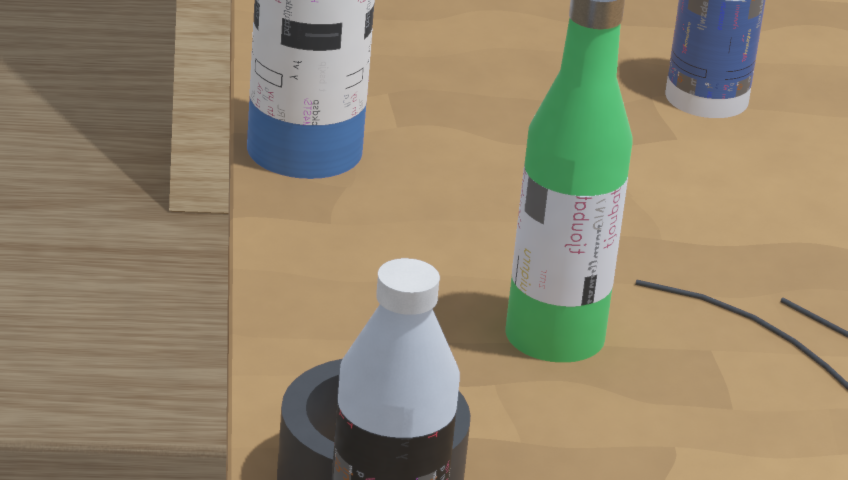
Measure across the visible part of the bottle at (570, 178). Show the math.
Physical size ≈ 5.9 cm
Endpoints: (523, 173), (626, 185)
Size in pixels = √((626 - 523)² + (185 - 173)²) = 104 px
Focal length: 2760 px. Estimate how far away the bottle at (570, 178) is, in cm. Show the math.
Depth = focal length · physical size / size in pixels = 2760 · 5.9 / 104 = 156.6 cm
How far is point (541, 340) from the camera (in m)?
1.617
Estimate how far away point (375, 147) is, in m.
1.818
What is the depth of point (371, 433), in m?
1.360
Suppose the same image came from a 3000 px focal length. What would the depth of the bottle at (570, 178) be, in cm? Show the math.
Depth = focal length · physical size / size in pixels = 3000 · 5.9 / 104 = 170.2 cm
